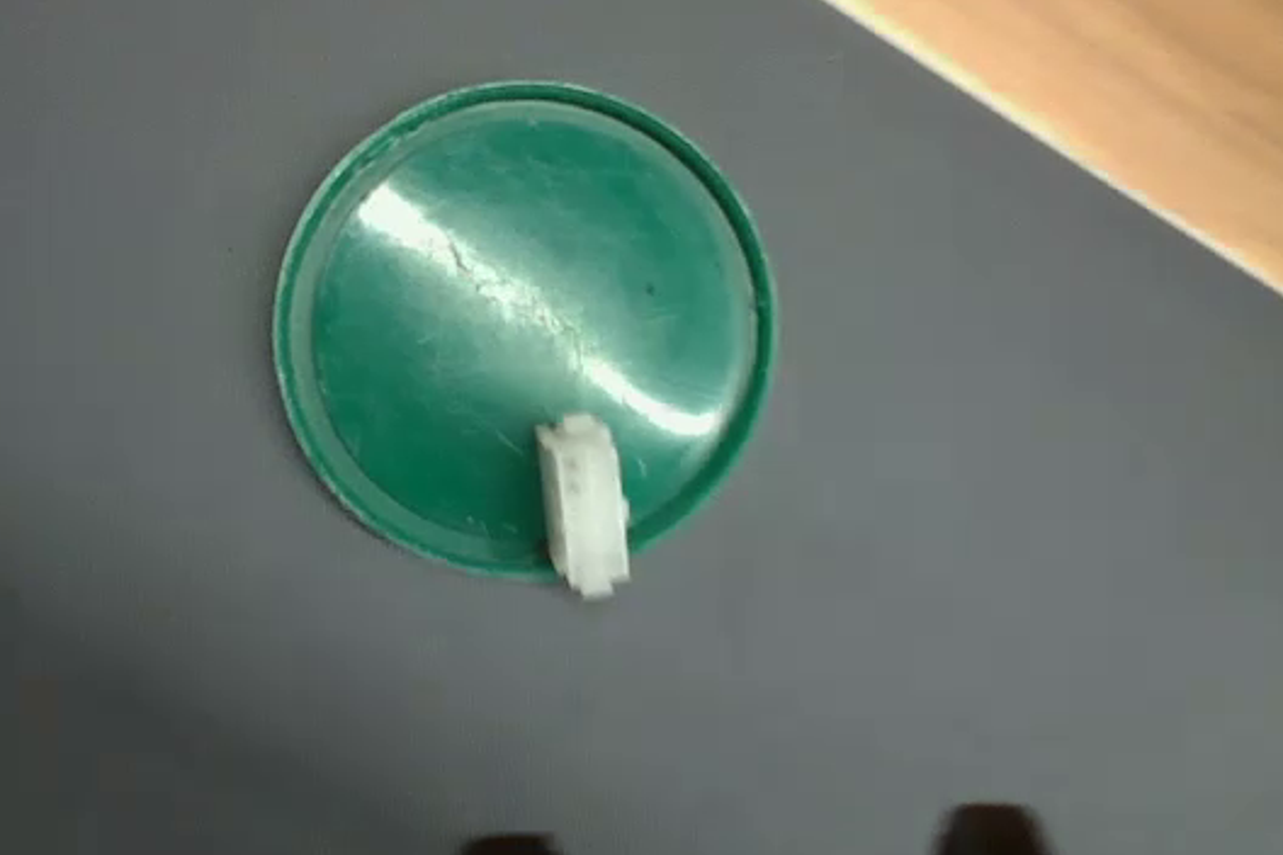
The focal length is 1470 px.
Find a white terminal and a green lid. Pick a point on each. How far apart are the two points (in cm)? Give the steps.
White terminal: pixel (579, 462), depth ~ 24.9 cm
Green lid: pixel (526, 256), depth ~ 26.5 cm
Gap across the image ~ 3.8 cm
Depth gap = 26.5 - 24.9 = 1.6 cm
Total distance = sqrt(gap across the image**2 + depth gap**2) = sqrt(3.8**2 + 1.6**2) = 4.1 cm
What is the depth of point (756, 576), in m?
0.277
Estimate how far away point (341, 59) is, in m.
0.261
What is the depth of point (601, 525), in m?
0.252
